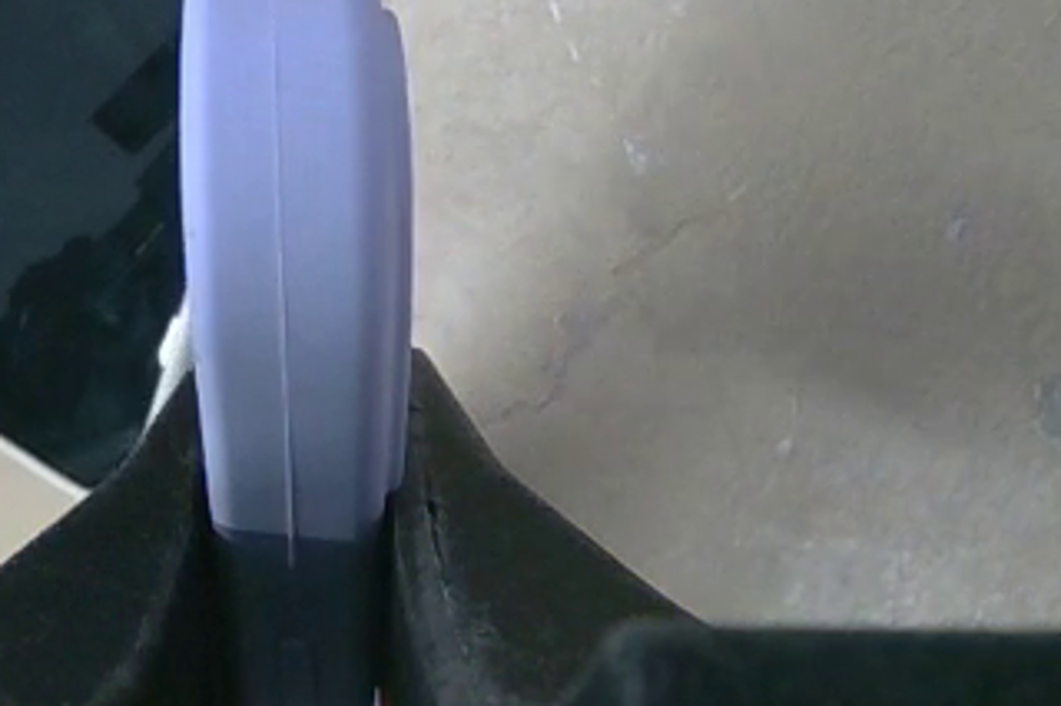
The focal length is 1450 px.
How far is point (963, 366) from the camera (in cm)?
19.6
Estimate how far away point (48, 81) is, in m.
0.256
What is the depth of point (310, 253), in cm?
8.2
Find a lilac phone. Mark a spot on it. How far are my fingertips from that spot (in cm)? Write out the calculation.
Where the fingertips would meet: pixel (312, 373), depth ≈ 15.0 cm
Lilac phone: pixel (290, 71), depth ≈ 8.2 cm
Ahead = object depth - fingertip depth = 8.2 - 15.0 = -6.8 cm
Right of the fingertips ≈ -0.1 cm
Down from the fingertips ≈ -2.4 cm
Straight-line distance = √(ahead² + right² + down²) = √((-6.8)² + (-0.1)² + (-2.4)²) = 7.2 cm
